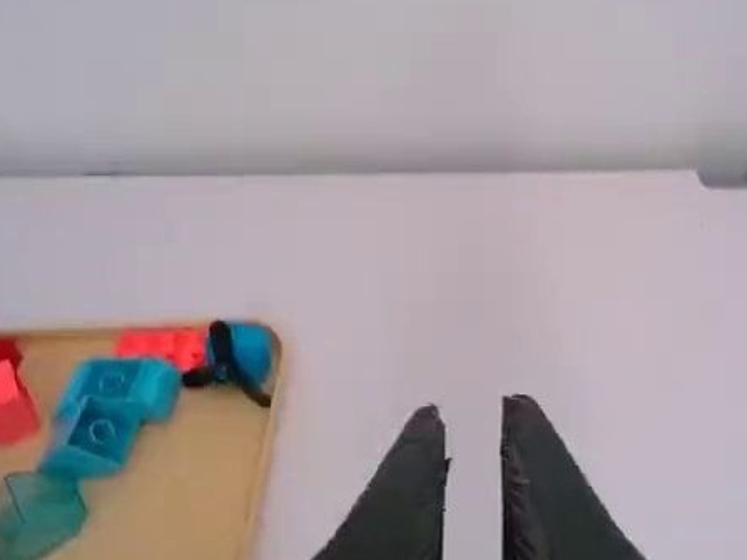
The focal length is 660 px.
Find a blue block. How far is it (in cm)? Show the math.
Position in the image: (92, 442)
Opposite edges: (55, 428), (127, 453)
Span in pixels = sqrt((127 - 55)^2 + (453 - 428)^2) = 76 px
Physical span ≈ 3.9 cm
Depth = focal length * physical span / span in pixels = 660 * 3.9 / 76 = 33.9 cm
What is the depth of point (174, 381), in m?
0.38
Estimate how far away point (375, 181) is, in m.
0.57
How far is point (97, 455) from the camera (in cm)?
33.7
